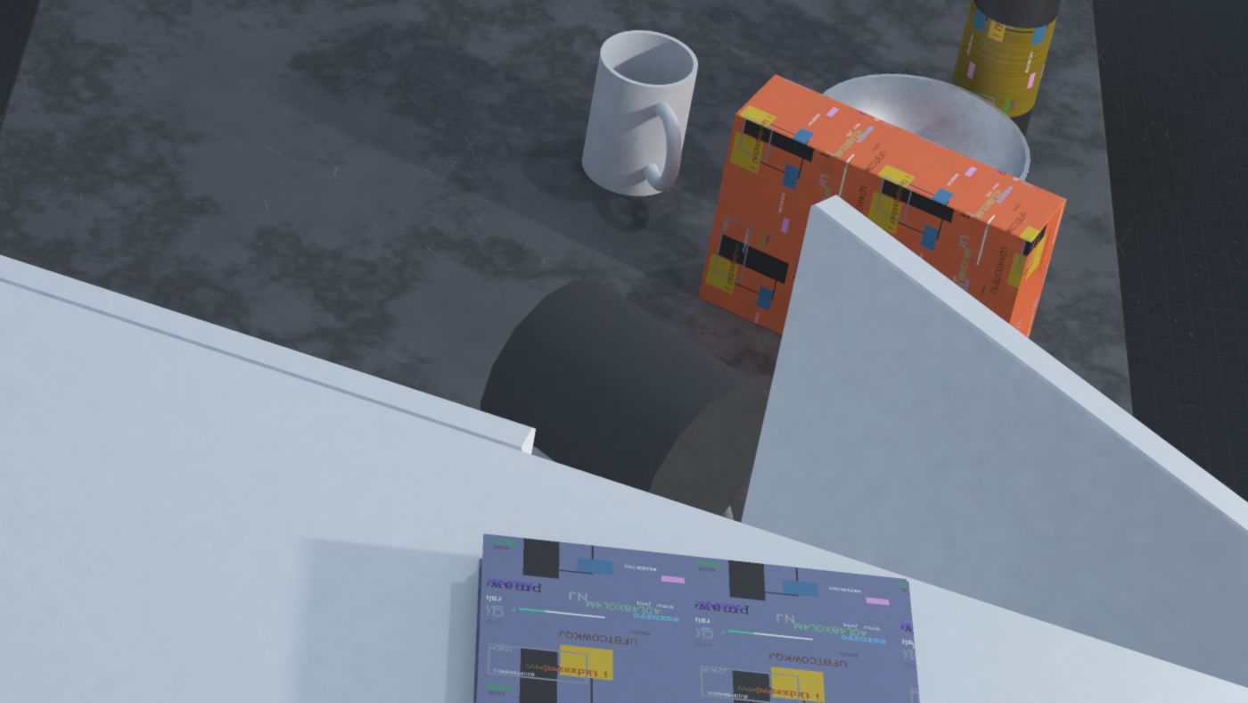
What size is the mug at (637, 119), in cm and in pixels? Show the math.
Actual span ≈ 11.1 cm
Opposite edges: (624, 193), (654, 32)
Span in the image = √((654 − 624)² + (193 − 32)²) = 164 px
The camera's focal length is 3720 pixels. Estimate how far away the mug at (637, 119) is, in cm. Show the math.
Depth = focal length × actual span / span in the image = 3720 × 11.1 / 164 = 251.8 cm
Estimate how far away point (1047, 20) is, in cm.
254.0
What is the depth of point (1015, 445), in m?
1.416
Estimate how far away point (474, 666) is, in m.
1.228
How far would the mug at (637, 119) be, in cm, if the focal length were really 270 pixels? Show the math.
Depth = focal length × actual span / span in the image = 270 × 11.1 / 164 = 18.3 cm
